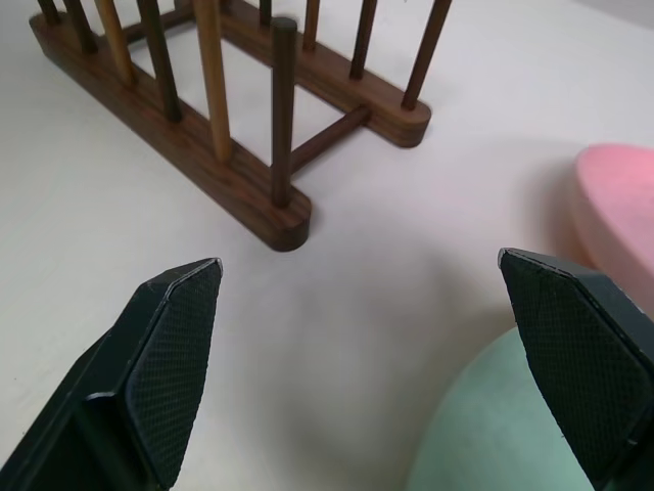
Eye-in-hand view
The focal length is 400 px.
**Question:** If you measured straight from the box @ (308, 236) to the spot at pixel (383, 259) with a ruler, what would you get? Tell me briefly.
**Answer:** I don't see the box anywhere in the frame.

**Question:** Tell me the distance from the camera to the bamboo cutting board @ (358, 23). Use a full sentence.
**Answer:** I can't answer that: there isn't a bamboo cutting board in the photo.

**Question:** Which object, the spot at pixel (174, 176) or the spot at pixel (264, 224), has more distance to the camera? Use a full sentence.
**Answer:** Between the spot at pixel (174, 176) and the spot at pixel (264, 224), the greater distance from the camera belongs to the spot at pixel (174, 176).

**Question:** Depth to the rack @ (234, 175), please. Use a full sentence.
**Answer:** From where the picture was taken, the rack @ (234, 175) is about 18.7cm away.

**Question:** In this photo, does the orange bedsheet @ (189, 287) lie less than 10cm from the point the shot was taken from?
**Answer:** I don't see the orange bedsheet anywhere in the frame.

